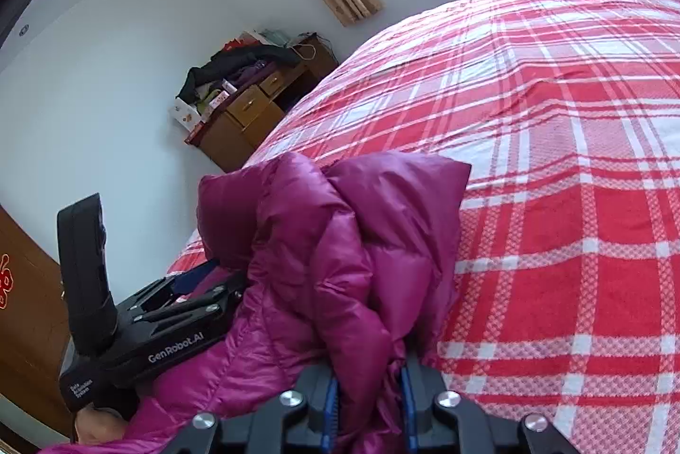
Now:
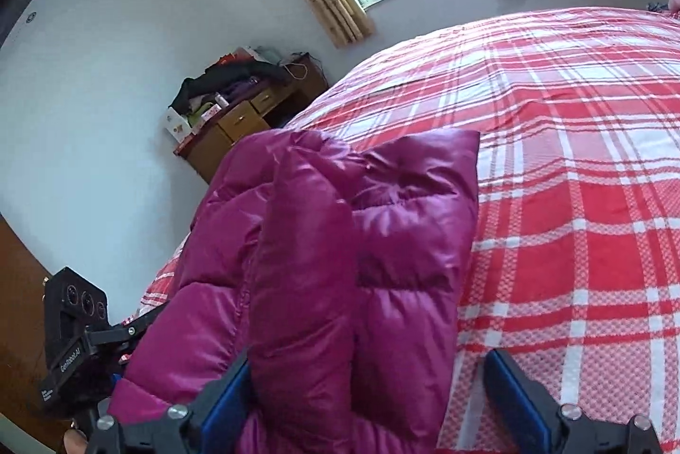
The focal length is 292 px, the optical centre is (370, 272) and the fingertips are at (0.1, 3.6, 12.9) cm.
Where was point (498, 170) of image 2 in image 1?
[500, 166]
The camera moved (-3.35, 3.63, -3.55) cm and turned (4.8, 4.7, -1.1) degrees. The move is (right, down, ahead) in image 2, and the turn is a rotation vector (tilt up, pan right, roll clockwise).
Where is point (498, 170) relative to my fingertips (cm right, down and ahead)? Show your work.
In image 1: (500, 166)
Lens distortion: too large to triangulate
Depth ≈ 20.6 cm
Right of the camera ≈ 10.2 cm
Down from the camera ≈ -8.1 cm
Offset = (right, down, depth) − fingertips = (10.2, -8.1, 20.6) − (0.1, 3.6, 12.9) = (10.1, -11.7, 7.7) cm
Between the fingers? no
